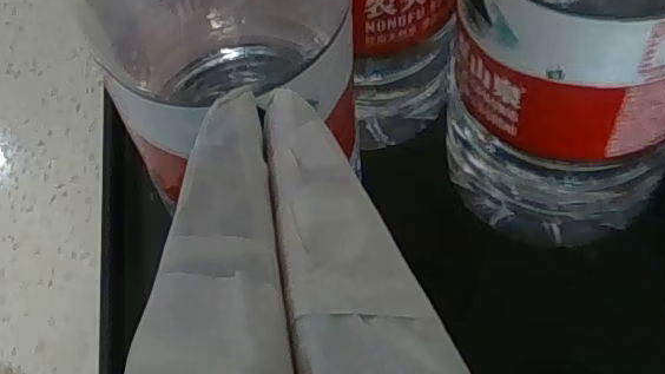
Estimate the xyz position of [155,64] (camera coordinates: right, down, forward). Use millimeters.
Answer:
(-36, -25, 151)

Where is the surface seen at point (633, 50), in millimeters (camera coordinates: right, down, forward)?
(62, -29, 174)

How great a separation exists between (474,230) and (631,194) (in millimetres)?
52

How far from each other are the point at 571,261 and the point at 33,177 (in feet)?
0.676

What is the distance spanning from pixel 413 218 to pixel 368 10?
0.092 m

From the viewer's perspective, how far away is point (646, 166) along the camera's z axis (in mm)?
224

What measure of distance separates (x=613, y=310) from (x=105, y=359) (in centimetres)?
16.3

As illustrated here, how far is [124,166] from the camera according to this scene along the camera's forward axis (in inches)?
11.54

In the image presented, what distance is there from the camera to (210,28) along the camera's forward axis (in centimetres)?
14.7

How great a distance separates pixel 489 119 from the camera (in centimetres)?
21.5

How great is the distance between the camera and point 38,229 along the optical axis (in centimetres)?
29.3

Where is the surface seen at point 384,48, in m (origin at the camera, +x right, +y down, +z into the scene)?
(0.014, -0.039, 0.223)

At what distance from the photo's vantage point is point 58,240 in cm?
29.0

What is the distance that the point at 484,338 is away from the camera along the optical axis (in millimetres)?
255

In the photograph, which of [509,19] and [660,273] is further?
[660,273]

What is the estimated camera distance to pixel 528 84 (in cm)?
19.1

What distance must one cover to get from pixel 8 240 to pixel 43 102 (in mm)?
68

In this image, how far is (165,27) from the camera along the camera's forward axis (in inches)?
5.77

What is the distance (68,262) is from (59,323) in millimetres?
25
